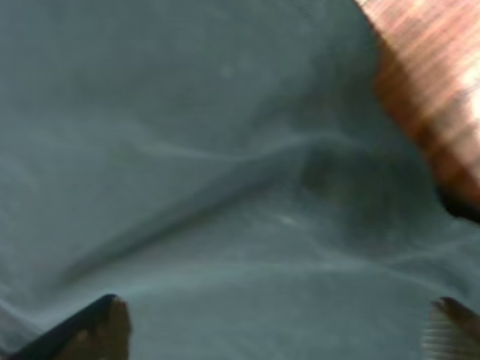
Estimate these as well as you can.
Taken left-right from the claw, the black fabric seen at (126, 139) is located 7.1 centimetres left.
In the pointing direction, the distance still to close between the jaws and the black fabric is 11.8 centimetres.
